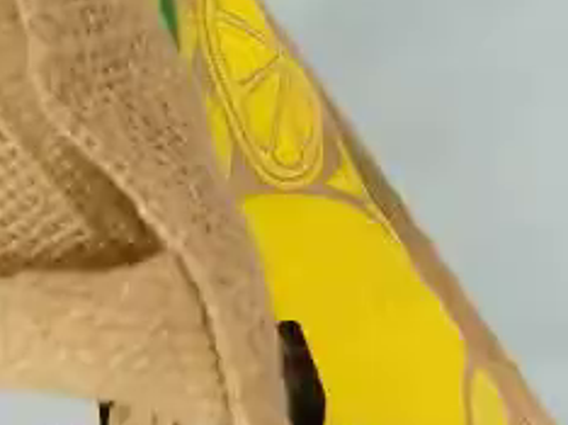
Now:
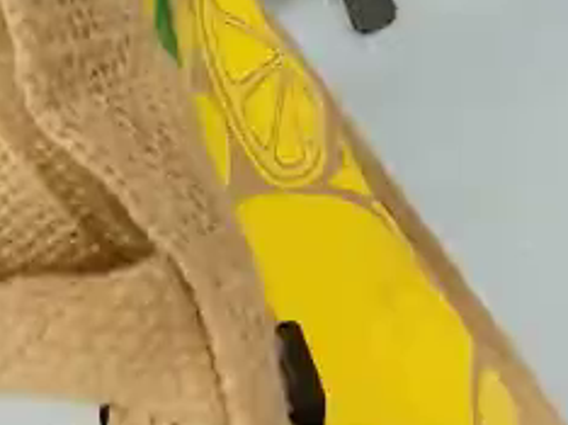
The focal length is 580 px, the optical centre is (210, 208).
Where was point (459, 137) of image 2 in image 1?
[407, 56]
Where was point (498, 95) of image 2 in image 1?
[446, 5]
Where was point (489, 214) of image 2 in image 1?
[444, 140]
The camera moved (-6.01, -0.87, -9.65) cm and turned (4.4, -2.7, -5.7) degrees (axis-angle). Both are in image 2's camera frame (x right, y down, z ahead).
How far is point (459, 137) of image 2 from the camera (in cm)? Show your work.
Match in image 1: (407, 56)
Lens distortion: small
With the camera's turn undone = (407, 56) rotated by (-4.4, 2.7, 5.7) degrees = (447, 122)
Disparity in y = 122 - 137 = -15 px
Pixels from centre = 122 - 208 = -86 px
Depth = (focal length · move down - pixels from centre · move ahead) / disparity = (580 · (-0.87) - (-86) · (-9.65)) / (-15) = (-504.6 - 829.9) / (-15) = -1334.5 / (-15) = 89.0 cm
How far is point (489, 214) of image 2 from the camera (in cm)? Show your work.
Match in image 1: (444, 140)
Lens distortion: small
With the camera's turn undone = (444, 140) rotated by (-4.4, 2.7, 5.7) degrees = (479, 209)
Disparity in x = 479 - 489 = -10 px
Pixels from centre = 479 - 210 = 269 px
Depth = (focal length · move right - pixels from centre · move ahead) / disparity = (580 · (-6.01) - 269 · (-9.65)) / (-10) = (-3485.8 - (-2595.85)) / (-10) = -889.95 / (-10) = 89.0 cm
